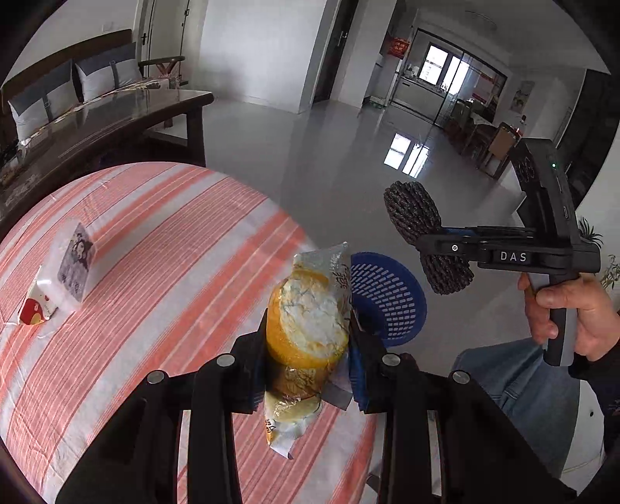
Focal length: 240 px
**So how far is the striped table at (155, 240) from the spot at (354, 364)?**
roughly 0.26 m

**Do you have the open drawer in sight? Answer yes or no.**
no

